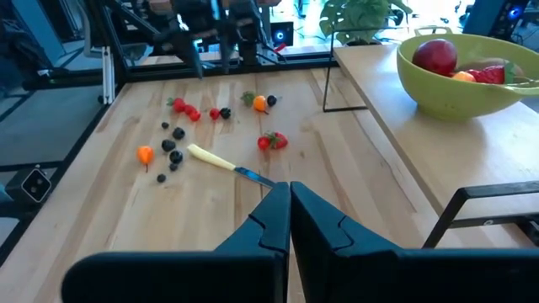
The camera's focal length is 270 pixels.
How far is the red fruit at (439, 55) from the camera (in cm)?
29.8
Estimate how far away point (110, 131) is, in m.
0.596
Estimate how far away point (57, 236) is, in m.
0.400
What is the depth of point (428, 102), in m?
0.311
